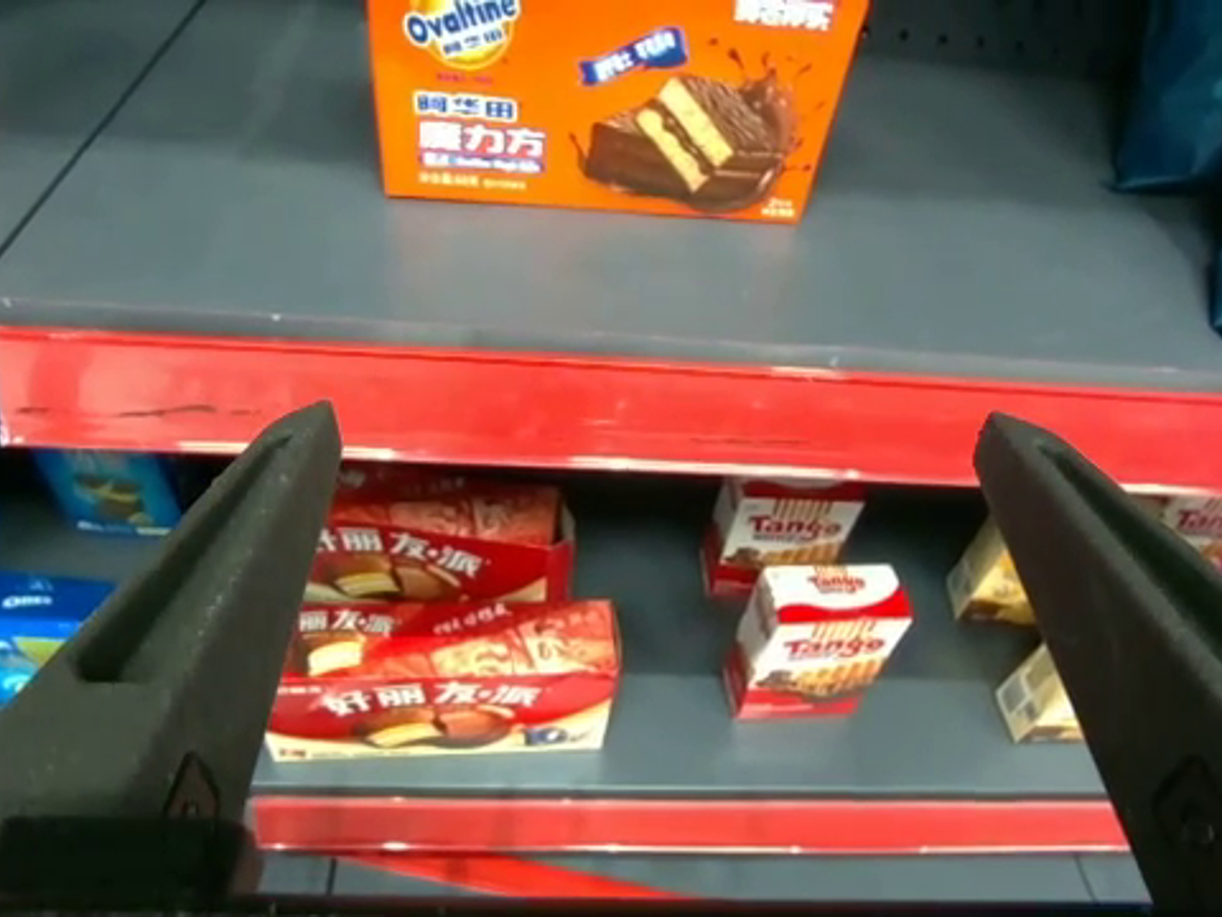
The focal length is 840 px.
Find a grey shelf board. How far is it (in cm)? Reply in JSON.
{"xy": [968, 266], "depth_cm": 35.4}
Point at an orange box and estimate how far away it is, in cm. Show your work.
Pixel: (645, 105)
Endpoints: (378, 112), (833, 112)
Size in pixels = 833 - 378 = 455 px
Real size ≈ 17.7 cm
Distance = focal length * real size / size in pixels = 840 * 17.7 / 455 = 32.7 cm
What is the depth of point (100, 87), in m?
0.392
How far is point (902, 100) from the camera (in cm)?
48.2
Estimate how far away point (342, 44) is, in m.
0.453
